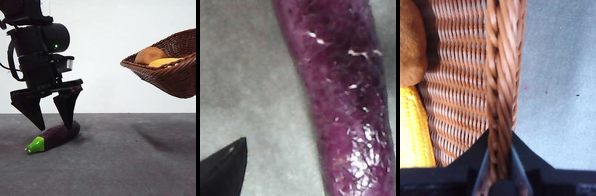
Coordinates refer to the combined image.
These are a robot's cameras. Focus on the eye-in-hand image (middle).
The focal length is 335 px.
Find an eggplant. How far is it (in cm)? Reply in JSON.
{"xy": [343, 100], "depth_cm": 12.2}
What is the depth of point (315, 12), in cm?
11.8
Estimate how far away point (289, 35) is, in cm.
12.2
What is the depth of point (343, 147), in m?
0.12
